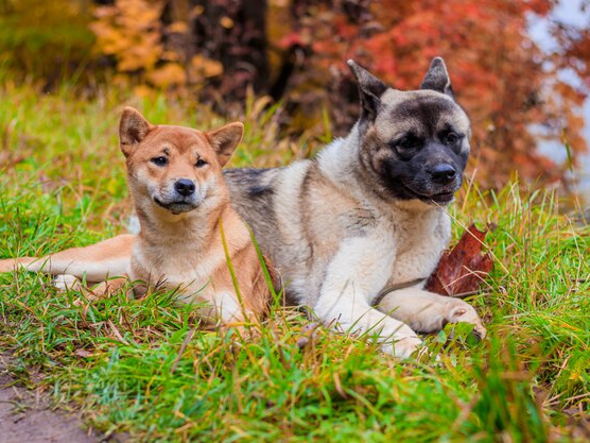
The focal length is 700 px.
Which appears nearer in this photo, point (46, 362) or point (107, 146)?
point (46, 362)

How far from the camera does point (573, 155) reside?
9.96m

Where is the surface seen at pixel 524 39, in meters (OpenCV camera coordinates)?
(3.11, -2.45, 9.48)

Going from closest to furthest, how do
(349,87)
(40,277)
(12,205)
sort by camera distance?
(40,277)
(12,205)
(349,87)

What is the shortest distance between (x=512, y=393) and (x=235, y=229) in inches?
85.7

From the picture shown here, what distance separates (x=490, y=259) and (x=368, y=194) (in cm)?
90

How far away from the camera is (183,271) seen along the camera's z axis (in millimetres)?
4071

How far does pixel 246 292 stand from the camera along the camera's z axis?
4186mm

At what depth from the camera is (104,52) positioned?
1094cm

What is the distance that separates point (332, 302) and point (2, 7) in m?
11.2

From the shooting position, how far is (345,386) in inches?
117

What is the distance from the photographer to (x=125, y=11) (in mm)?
10278

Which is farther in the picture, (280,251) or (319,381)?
(280,251)

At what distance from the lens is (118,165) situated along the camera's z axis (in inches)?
262

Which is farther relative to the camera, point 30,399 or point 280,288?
point 280,288

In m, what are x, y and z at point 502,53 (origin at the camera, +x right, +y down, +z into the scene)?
(2.70, -2.18, 9.13)

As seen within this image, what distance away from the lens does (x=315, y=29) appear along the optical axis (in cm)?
947

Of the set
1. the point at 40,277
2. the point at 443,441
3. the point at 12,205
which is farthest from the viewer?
the point at 12,205

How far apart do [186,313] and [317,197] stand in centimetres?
133

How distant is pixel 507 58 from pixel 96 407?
784cm

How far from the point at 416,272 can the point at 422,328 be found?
0.42 m

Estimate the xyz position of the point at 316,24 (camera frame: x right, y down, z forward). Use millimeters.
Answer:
(293, -2642, 9423)

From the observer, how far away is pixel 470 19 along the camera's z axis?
8.77m
